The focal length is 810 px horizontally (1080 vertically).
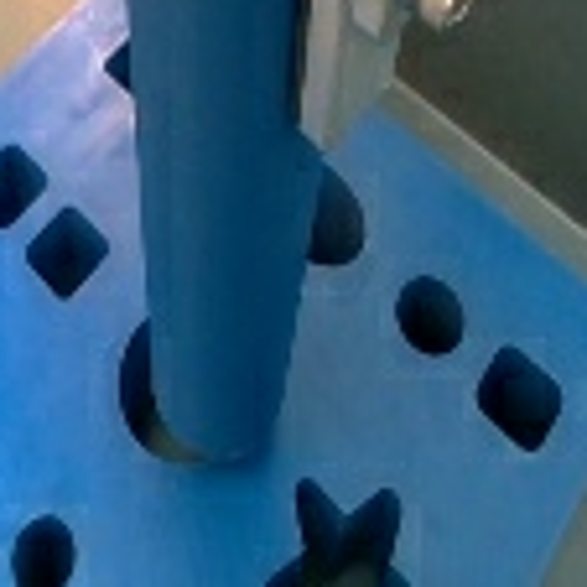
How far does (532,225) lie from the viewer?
355 millimetres

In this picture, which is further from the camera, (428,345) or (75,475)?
(428,345)

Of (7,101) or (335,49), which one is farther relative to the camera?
(7,101)

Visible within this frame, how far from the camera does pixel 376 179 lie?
296 millimetres

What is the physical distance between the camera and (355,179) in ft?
0.970

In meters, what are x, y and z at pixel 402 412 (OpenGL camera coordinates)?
(0.033, -0.027, -0.262)

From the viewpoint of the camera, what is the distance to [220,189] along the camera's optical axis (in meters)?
0.144

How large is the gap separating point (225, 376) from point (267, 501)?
65 millimetres

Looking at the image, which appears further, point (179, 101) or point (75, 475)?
point (75, 475)

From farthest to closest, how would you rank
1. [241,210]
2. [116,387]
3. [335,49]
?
[116,387] → [241,210] → [335,49]

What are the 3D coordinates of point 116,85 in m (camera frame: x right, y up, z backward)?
(-0.068, 0.060, -0.305)

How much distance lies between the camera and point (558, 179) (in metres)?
0.353

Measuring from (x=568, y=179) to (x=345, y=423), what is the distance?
15.0cm

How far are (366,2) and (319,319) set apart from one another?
16.6 cm

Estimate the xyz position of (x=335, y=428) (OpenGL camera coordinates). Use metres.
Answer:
(0.012, -0.031, -0.258)

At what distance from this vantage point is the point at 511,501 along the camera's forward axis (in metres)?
0.254

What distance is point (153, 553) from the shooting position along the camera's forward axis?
23.8cm

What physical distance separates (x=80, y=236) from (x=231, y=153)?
0.546 feet

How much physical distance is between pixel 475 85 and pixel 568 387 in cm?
12.6

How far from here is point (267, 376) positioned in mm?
199

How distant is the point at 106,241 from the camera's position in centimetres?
27.8

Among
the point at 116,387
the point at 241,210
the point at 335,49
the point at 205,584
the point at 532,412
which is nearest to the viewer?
the point at 335,49

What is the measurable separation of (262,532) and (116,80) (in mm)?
151
